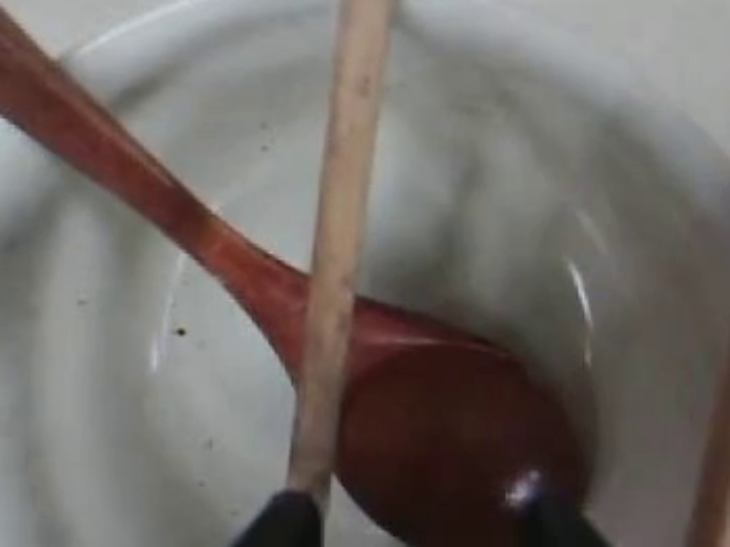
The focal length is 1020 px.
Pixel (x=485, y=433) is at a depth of 16.5 cm.
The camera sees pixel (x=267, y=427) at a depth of 19.8 cm.
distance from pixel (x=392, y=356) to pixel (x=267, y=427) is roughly 4.4 cm
